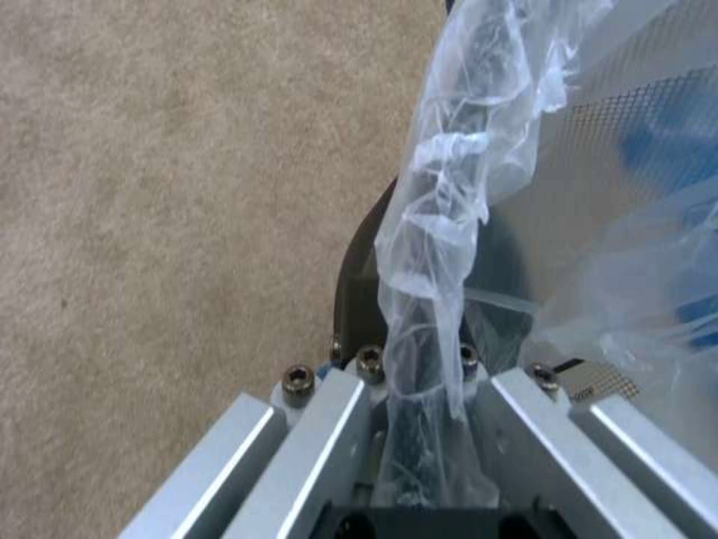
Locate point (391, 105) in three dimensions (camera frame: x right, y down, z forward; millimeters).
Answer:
(46, -171, 500)

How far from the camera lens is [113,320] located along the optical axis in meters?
0.38

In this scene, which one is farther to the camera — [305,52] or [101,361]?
[305,52]

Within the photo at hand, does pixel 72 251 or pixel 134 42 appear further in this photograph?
pixel 134 42

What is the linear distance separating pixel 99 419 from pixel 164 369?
67mm

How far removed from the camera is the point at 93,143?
1.358ft

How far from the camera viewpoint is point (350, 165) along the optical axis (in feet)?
1.54

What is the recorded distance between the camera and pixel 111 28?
44.8cm

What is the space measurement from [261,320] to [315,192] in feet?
0.44

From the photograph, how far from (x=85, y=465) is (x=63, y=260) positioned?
6.35 inches

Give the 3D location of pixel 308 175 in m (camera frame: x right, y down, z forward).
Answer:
(-0.062, -0.091, 0.456)

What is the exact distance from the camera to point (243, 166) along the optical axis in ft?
1.45

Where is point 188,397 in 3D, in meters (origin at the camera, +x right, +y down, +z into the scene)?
(-0.176, 0.098, 0.376)

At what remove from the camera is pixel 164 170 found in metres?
0.42

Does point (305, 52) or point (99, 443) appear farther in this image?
point (305, 52)

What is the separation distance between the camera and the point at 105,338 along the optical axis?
0.37 m

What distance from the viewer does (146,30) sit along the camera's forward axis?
456mm

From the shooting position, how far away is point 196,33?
0.47 metres

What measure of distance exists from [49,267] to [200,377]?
180 mm

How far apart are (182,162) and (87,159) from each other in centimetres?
10.0
